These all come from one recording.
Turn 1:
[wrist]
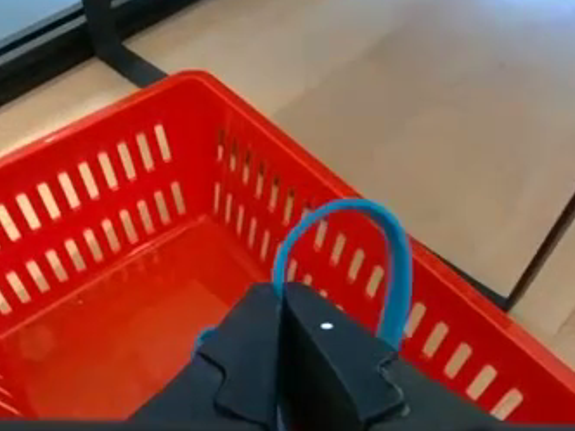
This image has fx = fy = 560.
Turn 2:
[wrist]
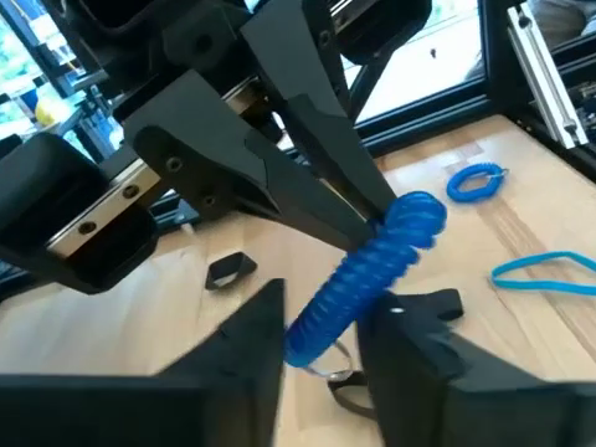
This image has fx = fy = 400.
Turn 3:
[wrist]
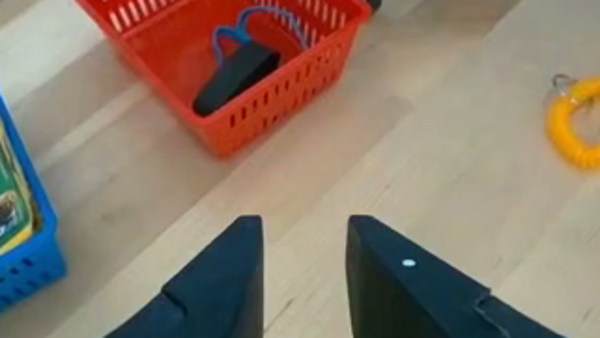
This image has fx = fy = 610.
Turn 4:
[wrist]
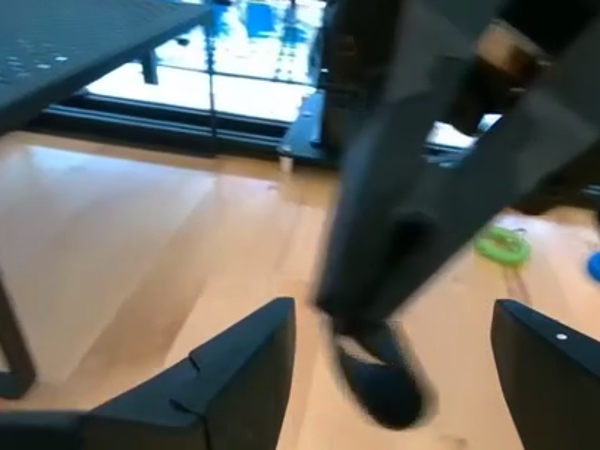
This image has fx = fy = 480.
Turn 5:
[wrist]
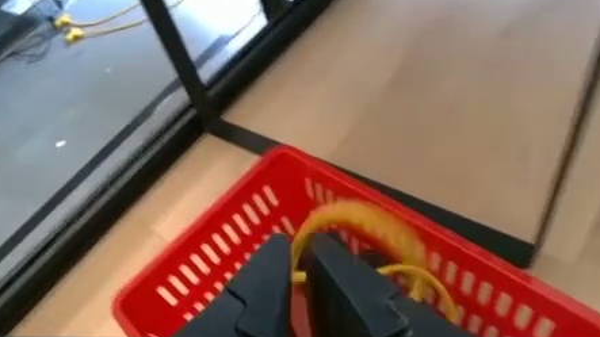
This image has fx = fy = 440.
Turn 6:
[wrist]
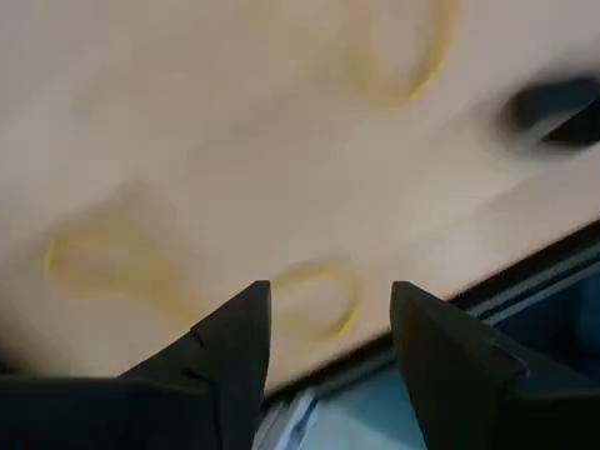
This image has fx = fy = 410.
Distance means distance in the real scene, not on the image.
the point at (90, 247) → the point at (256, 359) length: 123 millimetres
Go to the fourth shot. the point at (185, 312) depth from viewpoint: 339 millimetres
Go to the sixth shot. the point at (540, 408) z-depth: 51 millimetres
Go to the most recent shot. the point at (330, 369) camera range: 230 millimetres
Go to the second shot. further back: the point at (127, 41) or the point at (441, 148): the point at (441, 148)
